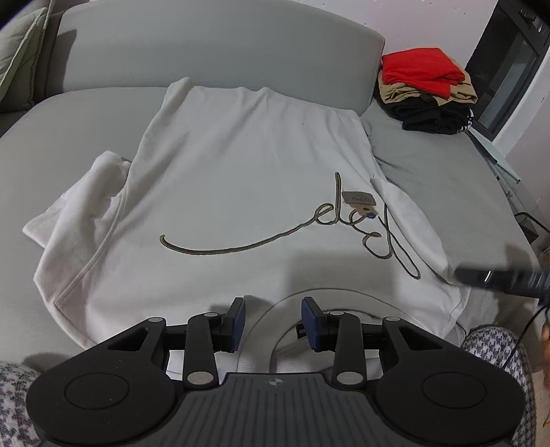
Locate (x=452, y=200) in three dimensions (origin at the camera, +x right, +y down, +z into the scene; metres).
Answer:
(0.269, -0.063, 0.321)

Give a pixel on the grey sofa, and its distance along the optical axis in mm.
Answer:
(430, 193), 338 mm

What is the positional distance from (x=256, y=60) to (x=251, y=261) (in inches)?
18.10

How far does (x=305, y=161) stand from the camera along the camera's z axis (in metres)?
0.34

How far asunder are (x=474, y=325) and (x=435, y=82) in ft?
1.54

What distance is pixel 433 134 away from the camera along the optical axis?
41.4 centimetres

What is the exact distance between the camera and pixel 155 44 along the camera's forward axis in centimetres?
38.1

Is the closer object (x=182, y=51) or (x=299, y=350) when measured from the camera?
(x=299, y=350)

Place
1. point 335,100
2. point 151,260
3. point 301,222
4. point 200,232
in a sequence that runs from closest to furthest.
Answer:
point 151,260 < point 200,232 < point 301,222 < point 335,100

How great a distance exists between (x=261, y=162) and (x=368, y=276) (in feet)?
0.62

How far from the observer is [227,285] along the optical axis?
188mm

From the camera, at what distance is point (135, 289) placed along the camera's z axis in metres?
0.16

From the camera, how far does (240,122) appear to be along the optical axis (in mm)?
363

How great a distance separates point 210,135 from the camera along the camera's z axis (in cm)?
32.6

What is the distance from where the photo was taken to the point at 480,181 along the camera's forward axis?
0.34 meters

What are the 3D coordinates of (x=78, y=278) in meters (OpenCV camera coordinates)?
(-0.145, 0.026, 0.142)

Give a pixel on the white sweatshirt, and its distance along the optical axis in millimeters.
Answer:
(241, 165), 299 millimeters

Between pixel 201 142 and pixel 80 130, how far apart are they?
0.22 metres

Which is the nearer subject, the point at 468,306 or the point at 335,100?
the point at 468,306

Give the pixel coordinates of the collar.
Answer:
[265,330]
